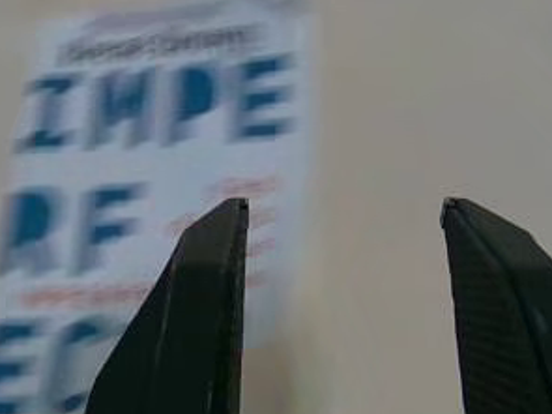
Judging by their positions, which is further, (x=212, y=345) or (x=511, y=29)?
(x=511, y=29)

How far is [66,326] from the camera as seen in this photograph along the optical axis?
32.6 centimetres

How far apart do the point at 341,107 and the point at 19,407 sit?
195 mm

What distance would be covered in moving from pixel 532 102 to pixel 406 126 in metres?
0.063

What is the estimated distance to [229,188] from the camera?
33.4 centimetres

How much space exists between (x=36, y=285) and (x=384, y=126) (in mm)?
175

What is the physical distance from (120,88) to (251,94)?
6.6cm

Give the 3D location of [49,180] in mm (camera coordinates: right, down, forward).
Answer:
(-105, -12, 354)

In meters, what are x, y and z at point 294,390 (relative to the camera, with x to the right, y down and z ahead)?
(0.007, 0.072, 0.309)

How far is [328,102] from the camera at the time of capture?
36.6 cm

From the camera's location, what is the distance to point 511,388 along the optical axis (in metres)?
0.083

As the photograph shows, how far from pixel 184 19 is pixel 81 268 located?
131 mm

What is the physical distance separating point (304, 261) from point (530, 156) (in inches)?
4.75

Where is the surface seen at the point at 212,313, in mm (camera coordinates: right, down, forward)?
(-7, 11, 82)

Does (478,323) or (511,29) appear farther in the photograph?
(511,29)

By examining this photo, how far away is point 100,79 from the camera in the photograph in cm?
36.9

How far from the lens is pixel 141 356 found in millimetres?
78

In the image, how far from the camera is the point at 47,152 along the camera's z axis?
0.360 meters

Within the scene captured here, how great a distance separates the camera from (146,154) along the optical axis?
1.143 ft

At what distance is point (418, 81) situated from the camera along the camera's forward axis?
1.218 feet

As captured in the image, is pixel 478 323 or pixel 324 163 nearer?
pixel 478 323
